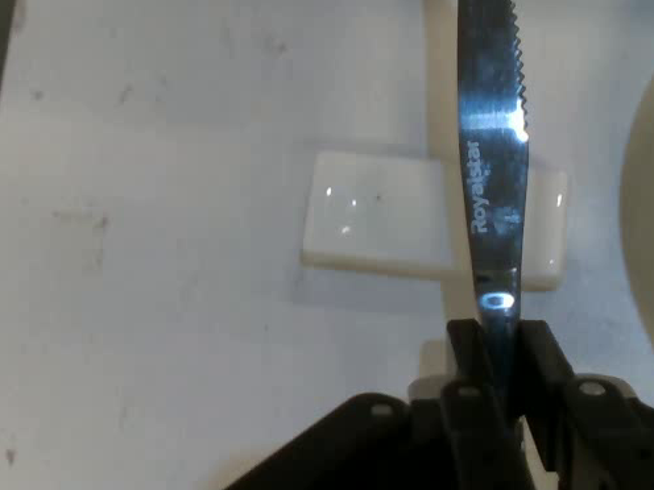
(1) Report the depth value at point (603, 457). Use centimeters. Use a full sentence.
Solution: The distance between the camera and point (603, 457) comes out to 10.9 cm.
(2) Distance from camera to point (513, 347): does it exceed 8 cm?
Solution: yes
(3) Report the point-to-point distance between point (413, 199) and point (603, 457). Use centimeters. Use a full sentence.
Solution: distance from point (413, 199) to point (603, 457) is roughly 12.5 cm
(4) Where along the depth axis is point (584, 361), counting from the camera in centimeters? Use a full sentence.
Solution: The depth at point (584, 361) is 22.2 cm.
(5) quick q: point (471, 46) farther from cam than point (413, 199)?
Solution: no
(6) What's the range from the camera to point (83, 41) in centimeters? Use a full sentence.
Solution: The distance between the lens and point (83, 41) is 27.0 cm.
